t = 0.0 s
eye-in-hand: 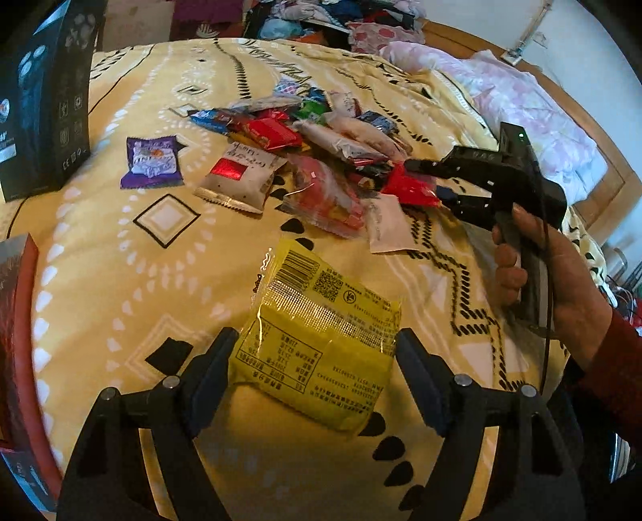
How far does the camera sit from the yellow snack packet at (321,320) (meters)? 0.108
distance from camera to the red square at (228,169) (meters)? 0.170
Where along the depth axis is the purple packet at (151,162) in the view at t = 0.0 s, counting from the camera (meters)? 0.159
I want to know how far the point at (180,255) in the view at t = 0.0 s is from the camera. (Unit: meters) 0.130
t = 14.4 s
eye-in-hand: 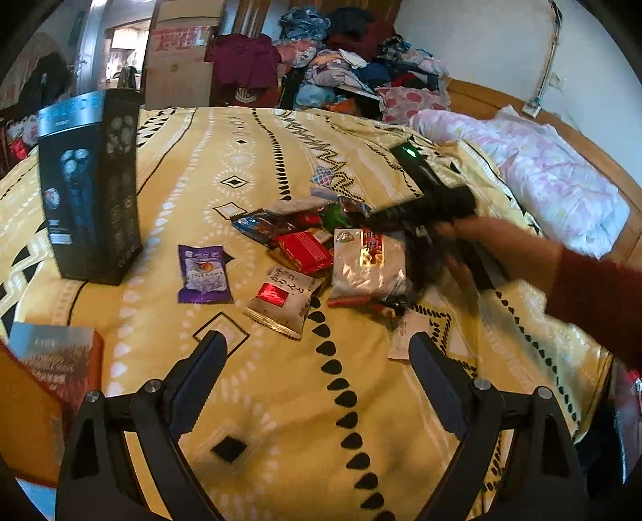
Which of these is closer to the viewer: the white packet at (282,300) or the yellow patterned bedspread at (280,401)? yellow patterned bedspread
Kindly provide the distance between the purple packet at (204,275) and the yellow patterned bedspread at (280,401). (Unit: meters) 0.143
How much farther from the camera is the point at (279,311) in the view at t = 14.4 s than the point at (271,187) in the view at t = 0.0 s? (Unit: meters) 0.031
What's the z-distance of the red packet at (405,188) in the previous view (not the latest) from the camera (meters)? 0.230
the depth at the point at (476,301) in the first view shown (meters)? 0.195
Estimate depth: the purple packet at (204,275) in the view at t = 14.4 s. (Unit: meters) 0.230
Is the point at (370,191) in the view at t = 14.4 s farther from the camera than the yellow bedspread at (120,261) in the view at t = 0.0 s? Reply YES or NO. YES
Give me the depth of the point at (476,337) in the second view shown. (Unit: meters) 0.256
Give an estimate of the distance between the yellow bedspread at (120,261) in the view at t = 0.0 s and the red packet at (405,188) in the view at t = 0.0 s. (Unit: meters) 0.250
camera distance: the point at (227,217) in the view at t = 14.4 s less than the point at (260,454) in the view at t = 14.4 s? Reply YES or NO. NO
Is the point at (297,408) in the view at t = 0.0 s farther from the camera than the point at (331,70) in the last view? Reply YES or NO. NO
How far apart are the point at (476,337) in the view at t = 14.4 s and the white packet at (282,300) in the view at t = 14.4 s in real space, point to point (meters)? 0.241
